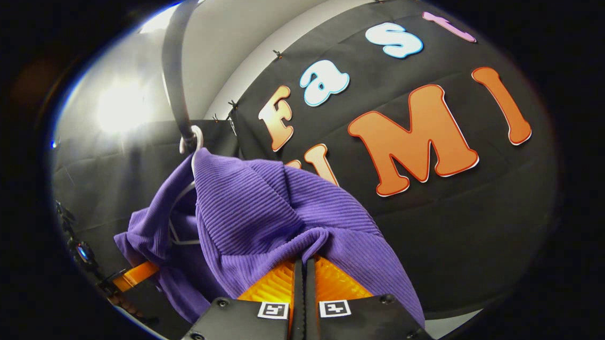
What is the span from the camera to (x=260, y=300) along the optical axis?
67 millimetres

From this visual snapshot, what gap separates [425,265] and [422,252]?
0.082m

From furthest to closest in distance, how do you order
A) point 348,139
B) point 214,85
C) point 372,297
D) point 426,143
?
point 214,85 → point 348,139 → point 426,143 → point 372,297

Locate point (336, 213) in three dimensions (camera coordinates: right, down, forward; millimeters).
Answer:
(31, 45, 147)

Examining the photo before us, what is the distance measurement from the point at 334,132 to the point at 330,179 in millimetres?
210

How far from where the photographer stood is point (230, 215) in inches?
5.19

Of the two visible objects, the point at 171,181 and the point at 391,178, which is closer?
the point at 171,181

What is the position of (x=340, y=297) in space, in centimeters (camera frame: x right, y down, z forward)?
(2.2, 8.2, 7.0)

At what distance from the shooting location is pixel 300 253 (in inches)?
4.72

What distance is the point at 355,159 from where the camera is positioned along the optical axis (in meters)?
0.589

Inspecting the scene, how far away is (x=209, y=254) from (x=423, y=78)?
2.288 feet

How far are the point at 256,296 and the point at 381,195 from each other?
563 millimetres

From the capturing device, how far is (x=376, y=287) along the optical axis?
0.102m

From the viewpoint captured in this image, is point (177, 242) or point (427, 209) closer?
point (177, 242)

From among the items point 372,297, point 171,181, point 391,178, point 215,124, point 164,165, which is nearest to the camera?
point 372,297

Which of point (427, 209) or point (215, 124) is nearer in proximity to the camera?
point (427, 209)

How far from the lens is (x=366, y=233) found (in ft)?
0.435

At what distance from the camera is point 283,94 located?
0.819 m

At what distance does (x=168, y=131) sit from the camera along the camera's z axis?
77.4 cm

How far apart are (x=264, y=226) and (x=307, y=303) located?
0.086 meters

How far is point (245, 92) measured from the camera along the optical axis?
105.9cm

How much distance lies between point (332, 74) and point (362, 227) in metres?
0.721

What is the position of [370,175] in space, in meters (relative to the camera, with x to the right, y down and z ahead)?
(0.238, 0.018, 0.559)
